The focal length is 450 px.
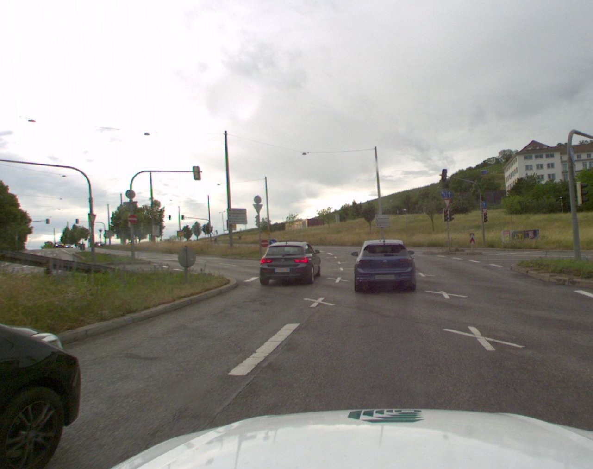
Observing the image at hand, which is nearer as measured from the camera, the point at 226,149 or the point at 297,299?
the point at 297,299

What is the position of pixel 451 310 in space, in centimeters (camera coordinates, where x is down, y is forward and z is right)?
(156, 885, 322)

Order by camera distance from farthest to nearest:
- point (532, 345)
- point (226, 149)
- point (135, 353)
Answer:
point (226, 149) → point (135, 353) → point (532, 345)

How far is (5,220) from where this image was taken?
6176cm

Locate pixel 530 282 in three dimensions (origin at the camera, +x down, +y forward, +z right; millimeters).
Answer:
(1438, 12531, 7079)

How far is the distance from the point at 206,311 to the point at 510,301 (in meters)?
6.90

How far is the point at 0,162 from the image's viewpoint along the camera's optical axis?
28683 millimetres

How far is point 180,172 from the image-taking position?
33242 millimetres

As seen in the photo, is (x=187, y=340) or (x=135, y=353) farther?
(x=187, y=340)

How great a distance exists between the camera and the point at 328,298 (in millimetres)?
11641

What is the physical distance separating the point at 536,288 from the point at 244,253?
29991mm

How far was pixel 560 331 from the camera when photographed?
21.1 feet

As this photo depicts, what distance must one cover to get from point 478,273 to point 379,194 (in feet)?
126

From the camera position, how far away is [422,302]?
1015 cm

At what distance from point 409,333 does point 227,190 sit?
39937 millimetres

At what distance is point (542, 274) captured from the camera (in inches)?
515

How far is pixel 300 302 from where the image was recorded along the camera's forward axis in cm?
1112

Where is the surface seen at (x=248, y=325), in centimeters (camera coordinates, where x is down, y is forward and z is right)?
(165, 851, -81)

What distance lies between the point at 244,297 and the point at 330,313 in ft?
12.5

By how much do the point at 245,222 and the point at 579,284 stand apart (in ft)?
122

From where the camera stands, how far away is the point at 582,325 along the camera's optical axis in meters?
6.81

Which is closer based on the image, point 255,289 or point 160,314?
point 160,314

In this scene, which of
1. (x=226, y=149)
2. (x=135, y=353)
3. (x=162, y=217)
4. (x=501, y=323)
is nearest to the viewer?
(x=135, y=353)
